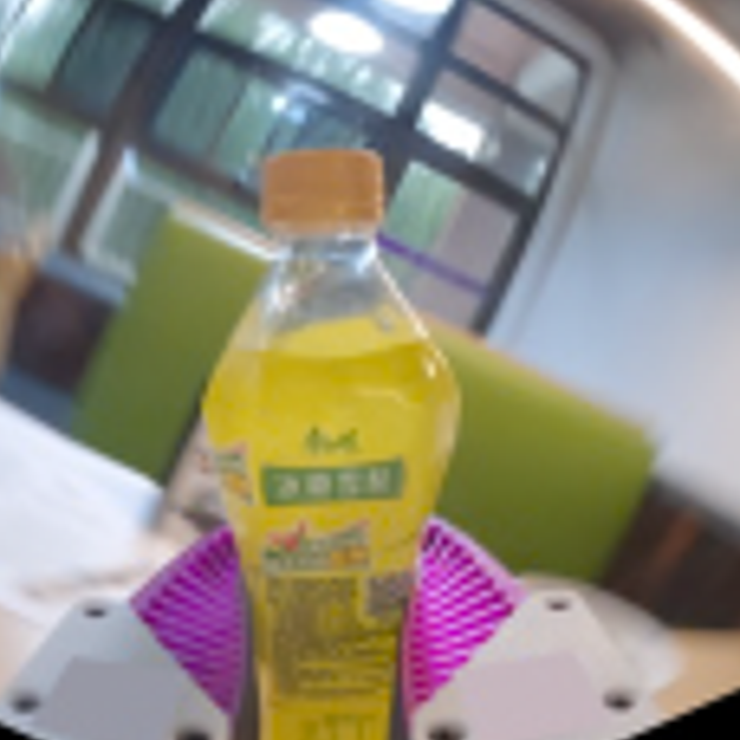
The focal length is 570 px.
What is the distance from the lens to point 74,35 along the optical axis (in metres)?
2.068

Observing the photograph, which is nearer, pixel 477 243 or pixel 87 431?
pixel 87 431

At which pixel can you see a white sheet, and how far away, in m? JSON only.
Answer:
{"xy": [9, 496], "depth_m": 0.458}

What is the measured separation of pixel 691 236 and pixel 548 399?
2.929 ft

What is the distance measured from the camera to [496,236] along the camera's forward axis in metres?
2.684

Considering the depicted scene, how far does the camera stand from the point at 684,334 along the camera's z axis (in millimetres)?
1539

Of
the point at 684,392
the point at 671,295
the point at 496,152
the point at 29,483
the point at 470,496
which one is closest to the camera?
the point at 29,483

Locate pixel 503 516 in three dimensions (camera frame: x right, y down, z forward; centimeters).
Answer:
(31.6, 35.2, 129.6)

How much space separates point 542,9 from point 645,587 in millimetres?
2475

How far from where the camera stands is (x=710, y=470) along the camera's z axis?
1.241 metres

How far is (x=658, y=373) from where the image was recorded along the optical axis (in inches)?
62.94

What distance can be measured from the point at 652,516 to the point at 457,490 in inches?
23.44

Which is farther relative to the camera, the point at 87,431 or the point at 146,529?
the point at 87,431

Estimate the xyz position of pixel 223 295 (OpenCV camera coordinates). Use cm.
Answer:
(-29.0, -14.5, 109.7)

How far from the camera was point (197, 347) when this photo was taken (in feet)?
3.603

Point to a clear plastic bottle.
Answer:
(321, 483)

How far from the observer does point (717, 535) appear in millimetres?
1116

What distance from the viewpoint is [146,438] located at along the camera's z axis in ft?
3.603

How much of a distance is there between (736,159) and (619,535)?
48.37 inches
